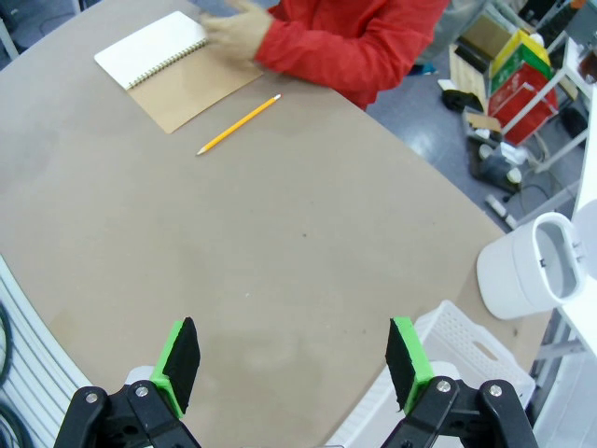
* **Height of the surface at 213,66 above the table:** 0 cm
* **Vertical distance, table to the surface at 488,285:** 3 cm
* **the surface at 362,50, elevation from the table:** 8 cm
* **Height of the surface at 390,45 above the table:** 10 cm
